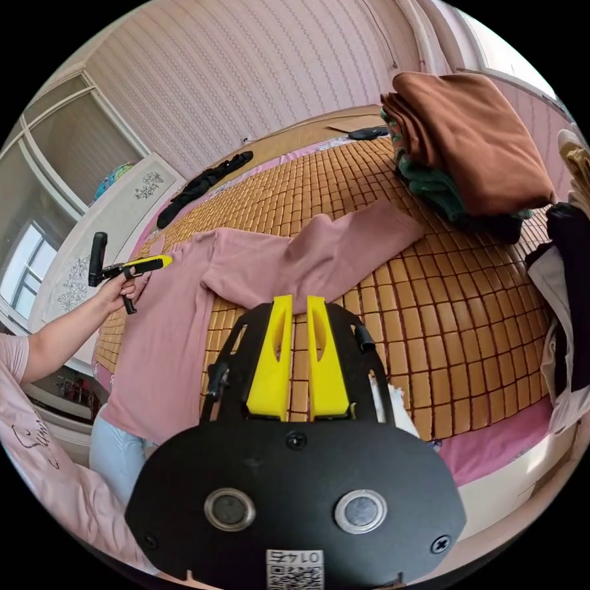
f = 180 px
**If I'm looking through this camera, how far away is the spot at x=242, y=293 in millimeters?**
323

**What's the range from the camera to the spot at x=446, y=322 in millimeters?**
173

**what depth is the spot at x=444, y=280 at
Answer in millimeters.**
196

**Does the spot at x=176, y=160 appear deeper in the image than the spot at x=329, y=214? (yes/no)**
yes

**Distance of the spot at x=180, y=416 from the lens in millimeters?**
250

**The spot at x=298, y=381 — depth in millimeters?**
216

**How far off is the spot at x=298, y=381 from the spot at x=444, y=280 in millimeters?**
233

